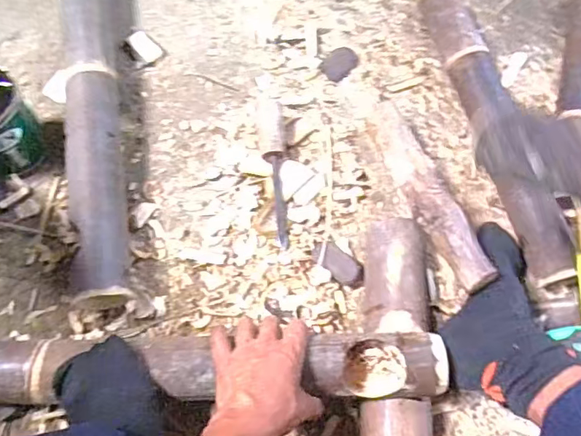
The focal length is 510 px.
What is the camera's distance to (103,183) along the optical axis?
632mm

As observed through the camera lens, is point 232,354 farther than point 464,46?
No

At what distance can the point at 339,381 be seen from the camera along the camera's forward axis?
1.759ft

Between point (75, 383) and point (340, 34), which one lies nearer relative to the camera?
point (75, 383)

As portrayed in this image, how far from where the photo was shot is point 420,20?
81.8cm

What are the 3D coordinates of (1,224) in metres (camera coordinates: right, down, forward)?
(-0.380, 0.008, 0.666)

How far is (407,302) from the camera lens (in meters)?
0.599

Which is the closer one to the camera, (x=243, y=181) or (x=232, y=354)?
(x=232, y=354)

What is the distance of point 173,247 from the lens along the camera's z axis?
0.672m

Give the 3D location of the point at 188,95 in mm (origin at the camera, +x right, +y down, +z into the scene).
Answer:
(-152, -182, 755)

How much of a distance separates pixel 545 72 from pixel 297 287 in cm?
52.3

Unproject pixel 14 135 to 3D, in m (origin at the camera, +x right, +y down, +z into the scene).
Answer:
(-0.342, -0.102, 0.627)

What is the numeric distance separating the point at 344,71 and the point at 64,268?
0.491 meters

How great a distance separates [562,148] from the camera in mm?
377

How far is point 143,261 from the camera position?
657 millimetres

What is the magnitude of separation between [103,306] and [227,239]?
0.177 metres

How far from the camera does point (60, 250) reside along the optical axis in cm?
66.2

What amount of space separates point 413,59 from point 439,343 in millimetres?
456

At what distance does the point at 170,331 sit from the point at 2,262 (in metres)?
0.241

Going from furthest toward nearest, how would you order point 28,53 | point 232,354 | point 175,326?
point 28,53, point 175,326, point 232,354

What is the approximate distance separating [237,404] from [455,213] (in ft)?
1.077

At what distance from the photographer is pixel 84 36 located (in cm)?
69.5

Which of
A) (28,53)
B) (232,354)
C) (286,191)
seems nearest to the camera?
(232,354)
